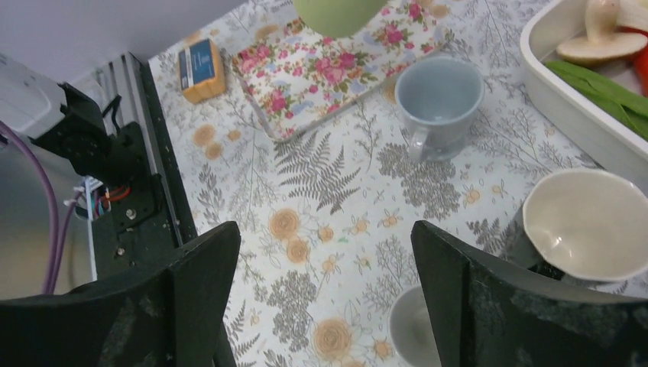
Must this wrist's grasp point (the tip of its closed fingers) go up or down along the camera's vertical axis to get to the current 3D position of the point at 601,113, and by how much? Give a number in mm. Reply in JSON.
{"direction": "up", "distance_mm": 84}

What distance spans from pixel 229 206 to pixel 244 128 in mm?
128

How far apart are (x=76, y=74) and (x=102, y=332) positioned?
0.830 metres

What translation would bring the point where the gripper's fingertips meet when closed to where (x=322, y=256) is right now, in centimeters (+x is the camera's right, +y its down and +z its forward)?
(-0.4, 6.3, 23.9)

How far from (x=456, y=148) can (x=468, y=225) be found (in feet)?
0.314

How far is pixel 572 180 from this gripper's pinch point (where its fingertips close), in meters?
0.211

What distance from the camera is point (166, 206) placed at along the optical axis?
48.1cm

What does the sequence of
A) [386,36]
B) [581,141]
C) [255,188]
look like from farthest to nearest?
[386,36] > [255,188] > [581,141]

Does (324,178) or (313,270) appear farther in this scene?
(324,178)

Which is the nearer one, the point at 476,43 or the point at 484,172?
the point at 484,172

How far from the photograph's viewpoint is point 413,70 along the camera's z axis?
0.350 metres

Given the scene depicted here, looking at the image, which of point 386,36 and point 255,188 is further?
point 386,36

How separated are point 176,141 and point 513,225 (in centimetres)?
49.1

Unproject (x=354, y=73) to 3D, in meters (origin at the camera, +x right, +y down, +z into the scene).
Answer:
(0.041, -0.168, 0.488)

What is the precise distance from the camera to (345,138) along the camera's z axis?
0.449 metres

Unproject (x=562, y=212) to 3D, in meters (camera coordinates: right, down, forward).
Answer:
(0.184, 0.020, 0.255)

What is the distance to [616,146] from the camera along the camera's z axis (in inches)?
11.76

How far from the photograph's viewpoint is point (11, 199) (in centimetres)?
57.7

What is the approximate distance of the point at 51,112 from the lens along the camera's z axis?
0.371 meters

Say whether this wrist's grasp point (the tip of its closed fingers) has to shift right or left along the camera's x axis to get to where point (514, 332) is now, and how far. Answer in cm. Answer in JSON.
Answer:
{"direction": "right", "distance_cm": 4.0}

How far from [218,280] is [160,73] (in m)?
0.618

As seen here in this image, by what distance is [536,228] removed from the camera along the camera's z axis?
242 millimetres

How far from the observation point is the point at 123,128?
1.867 ft

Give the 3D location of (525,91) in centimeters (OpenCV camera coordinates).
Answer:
(24.7, -12.0, 40.9)

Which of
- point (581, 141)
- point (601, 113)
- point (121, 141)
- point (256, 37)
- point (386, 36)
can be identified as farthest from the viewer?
point (256, 37)

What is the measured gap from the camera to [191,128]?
535mm

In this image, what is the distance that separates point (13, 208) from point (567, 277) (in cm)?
78.6
